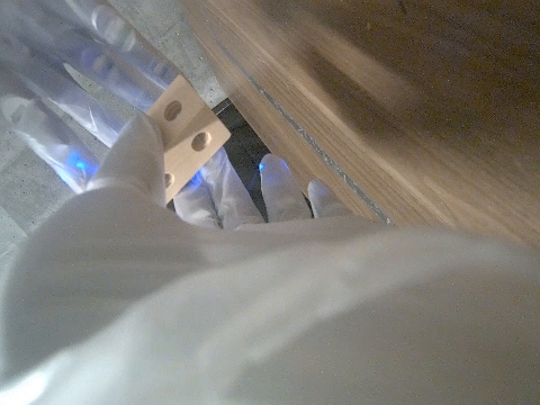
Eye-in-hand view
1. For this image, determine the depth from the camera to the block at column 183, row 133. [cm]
12.1
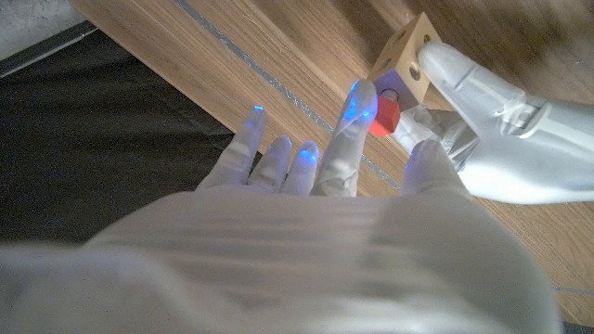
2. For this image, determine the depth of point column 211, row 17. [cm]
33.4
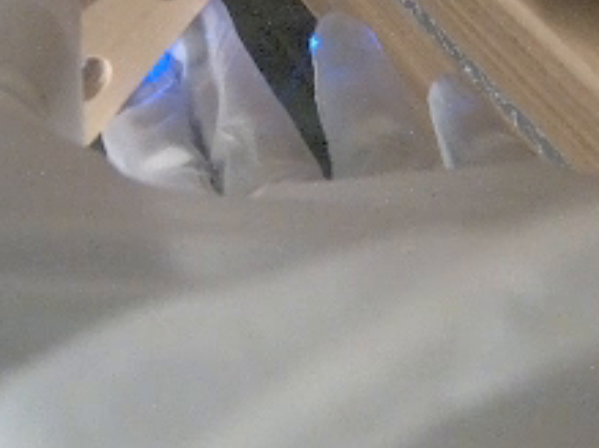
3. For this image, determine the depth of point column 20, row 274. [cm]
5.3
